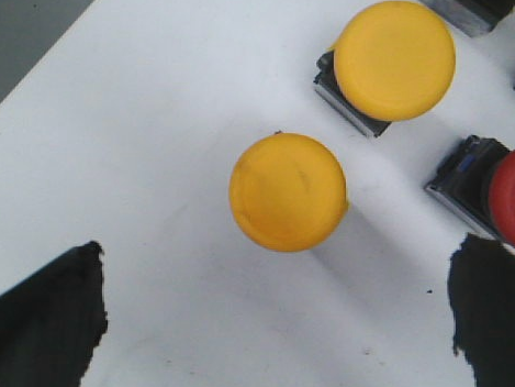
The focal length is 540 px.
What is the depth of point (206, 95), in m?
0.247
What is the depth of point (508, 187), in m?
0.170
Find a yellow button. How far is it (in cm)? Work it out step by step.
Position in the image: (289, 201)
Endpoints: (246, 151), (329, 234)
Size in pixels = √((329 - 246)² + (234 - 151)²) = 117 px
Real size ≈ 3.8 cm
Depth = focal length · real size / size in pixels = 540 · 3.8 / 117 = 17.5 cm
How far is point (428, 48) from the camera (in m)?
0.170
